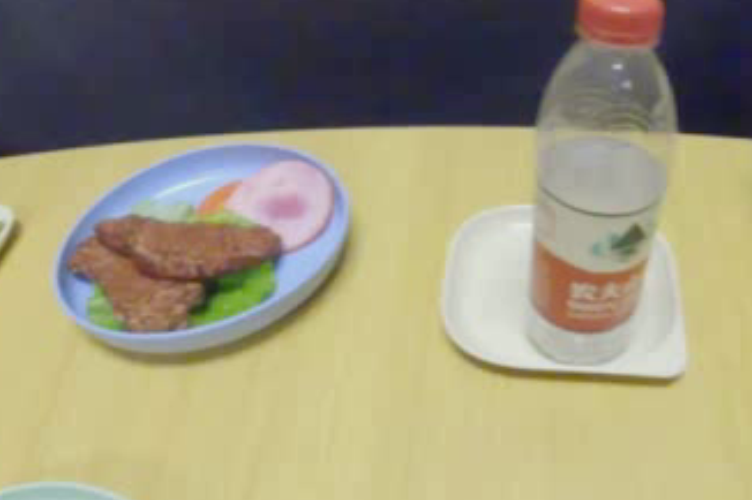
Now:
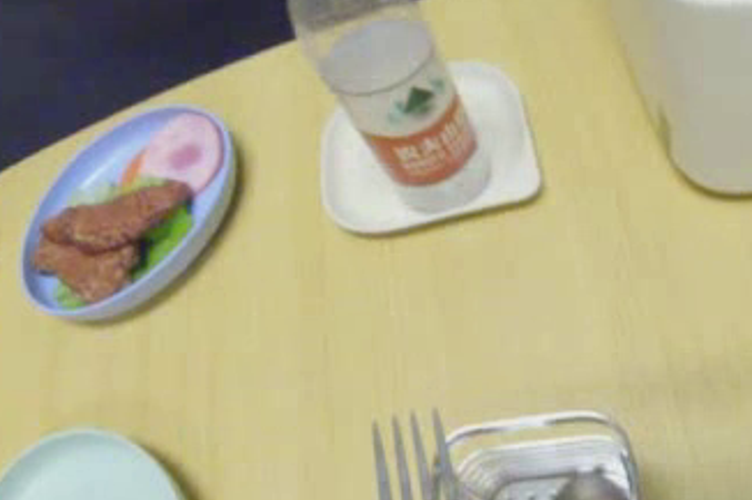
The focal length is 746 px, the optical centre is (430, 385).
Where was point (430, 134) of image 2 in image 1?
[617, 279]
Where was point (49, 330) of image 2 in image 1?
[66, 341]
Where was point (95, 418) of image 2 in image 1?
[101, 467]
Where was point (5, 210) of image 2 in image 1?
[54, 192]
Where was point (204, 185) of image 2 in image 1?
[299, 245]
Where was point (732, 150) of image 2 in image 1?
out of view
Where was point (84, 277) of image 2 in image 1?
[132, 298]
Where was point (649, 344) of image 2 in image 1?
out of view
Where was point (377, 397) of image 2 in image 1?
out of view
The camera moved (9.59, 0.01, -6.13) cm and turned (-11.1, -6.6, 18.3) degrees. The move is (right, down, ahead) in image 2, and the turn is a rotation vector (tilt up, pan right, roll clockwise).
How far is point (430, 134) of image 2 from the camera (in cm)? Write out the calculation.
Same point in image 1: (617, 279)
Lens distortion: too large to triangulate
Depth ≈ 37.3 cm
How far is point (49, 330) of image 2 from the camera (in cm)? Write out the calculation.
Same point in image 1: (66, 341)
Lens distortion: too large to triangulate
Depth ≈ 53.6 cm
